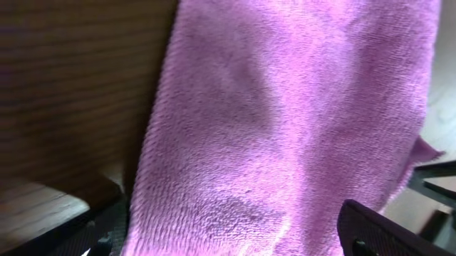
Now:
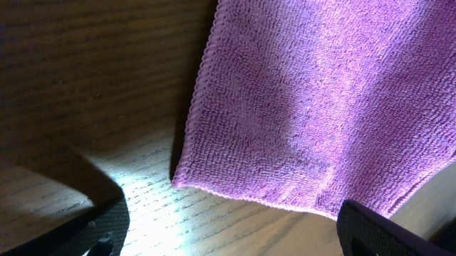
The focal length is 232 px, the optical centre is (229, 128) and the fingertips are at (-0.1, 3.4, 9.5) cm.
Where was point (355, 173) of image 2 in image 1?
[310, 220]
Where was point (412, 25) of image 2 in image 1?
[345, 85]
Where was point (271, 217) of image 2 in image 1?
out of view
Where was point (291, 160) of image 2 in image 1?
[243, 219]
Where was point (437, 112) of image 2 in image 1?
[371, 164]
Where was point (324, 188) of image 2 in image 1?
[281, 235]
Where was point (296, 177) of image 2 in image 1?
[249, 235]
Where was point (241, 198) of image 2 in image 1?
out of view
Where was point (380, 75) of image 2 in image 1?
[323, 128]
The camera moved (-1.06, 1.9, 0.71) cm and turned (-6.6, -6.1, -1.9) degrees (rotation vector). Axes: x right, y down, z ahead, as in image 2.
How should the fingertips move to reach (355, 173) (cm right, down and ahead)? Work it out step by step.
Same point in image 1: (310, 220)
Lens distortion: small
With the camera's turn undone = (310, 220) rotated by (6.6, 6.1, 1.9) degrees = (332, 196)
Disparity in x = 332 - 355 = -23 px
Pixels from centre = 332 - 229 = 103 px
Depth = (focal length * move right - pixels from centre * move ahead) / disparity = (232 * (-1.06) - 103 * 0.71) / (-23) = (-245.92 - 73.13) / (-23) = -319.05 / (-23) = 13.9 cm
Right of the camera = (x - centre x) * depth / focal length = (355 - 229) * 13.9 / 232 = 7.5 cm
Down from the camera = (y - centre y) * depth / focal length = (173 - 128) * 13.9 / 232 = 2.7 cm
From the fingertips = (right, down, depth) - fingertips = (7.5, 2.7, 13.9) - (-0.1, 3.4, 9.5) = (7.6, -0.7, 4.4) cm
Would closing now pinch that exact spot? no
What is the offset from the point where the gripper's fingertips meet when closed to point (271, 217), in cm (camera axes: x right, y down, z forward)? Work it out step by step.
Same point in image 1: out of view, so can't triangulate
Depth by eye ~ 14.3 cm
Right of the camera = (x - centre x) * depth / focal length = (271 - 229) * 14.3 / 232 = 2.6 cm
Down from the camera = (y - centre y) * depth / focal length = (217 - 128) * 14.3 / 232 = 5.5 cm
From the fingertips = (right, down, depth) - fingertips = (2.6, 5.5, 14.3) - (-0.1, 3.4, 9.5) = (2.7, 2.1, 4.8) cm
Would closing now pinch that exact spot? no
